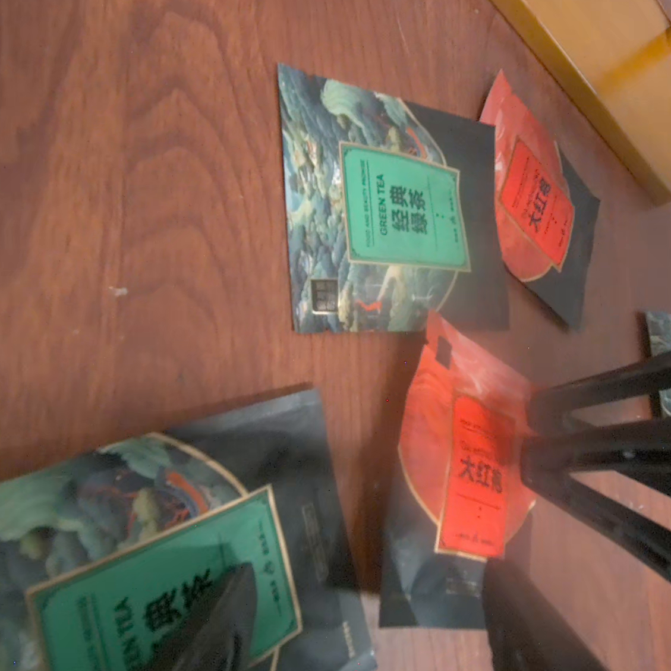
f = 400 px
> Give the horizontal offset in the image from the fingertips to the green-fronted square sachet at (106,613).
0.057 m left
